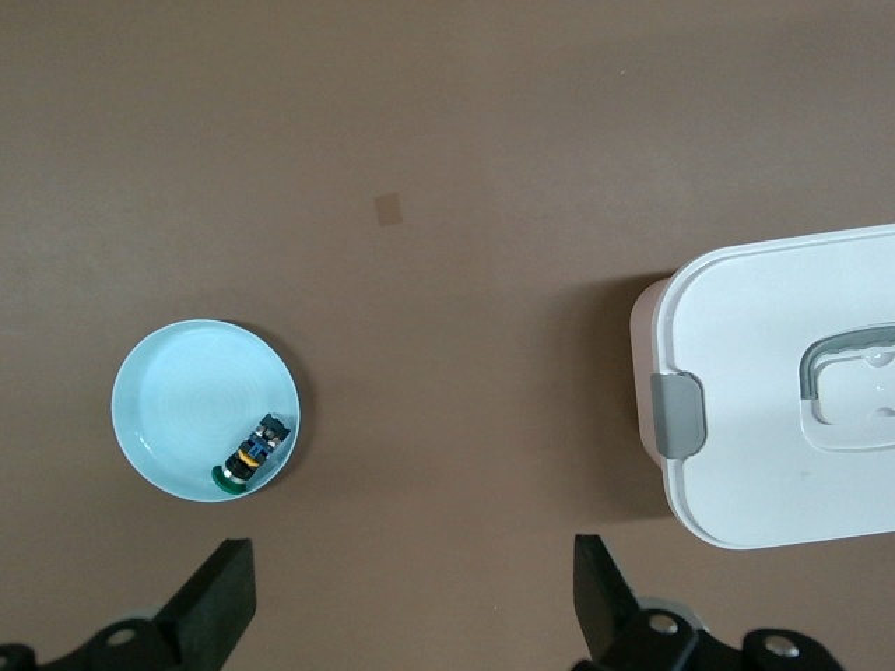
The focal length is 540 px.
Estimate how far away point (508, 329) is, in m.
0.55
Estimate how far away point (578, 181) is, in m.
0.54
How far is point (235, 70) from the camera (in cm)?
52.0
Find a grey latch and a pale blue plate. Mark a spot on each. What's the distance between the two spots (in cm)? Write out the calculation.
Grey latch: pixel (678, 411), depth ≈ 40.0 cm
Pale blue plate: pixel (197, 385), depth ≈ 54.8 cm
Difference across the image ≈ 42.6 cm
Depth difference = 54.8 - 40.0 = 14.8 cm
Total distance = √(difference across the image² + depth difference²) = √(42.6² + 14.8²) = 45.1 cm
